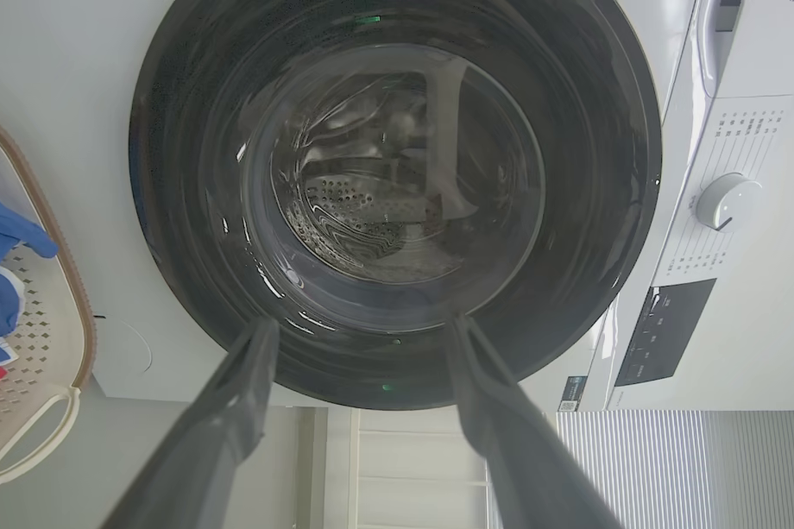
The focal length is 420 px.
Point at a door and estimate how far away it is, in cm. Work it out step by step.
Position in the image: (607, 173)
Edge pixels: (135, 204), (655, 204)
Size in the image = 655 - 135 = 520 px
Real size ≈ 49.1 cm
Depth = focal length · real size / size in the image = 420 · 49.1 / 520 = 39.7 cm
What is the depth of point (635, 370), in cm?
54.7
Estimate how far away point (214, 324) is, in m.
0.48
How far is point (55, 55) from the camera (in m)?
0.38
